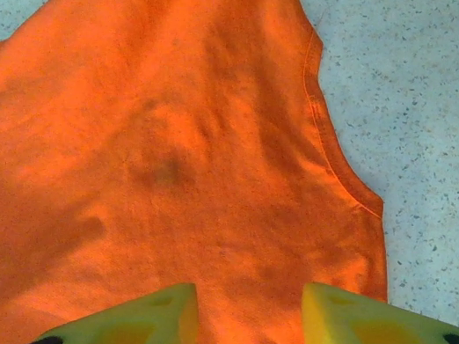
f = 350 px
The distance separating the orange cloth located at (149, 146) from the fingertips is 0.209 m.
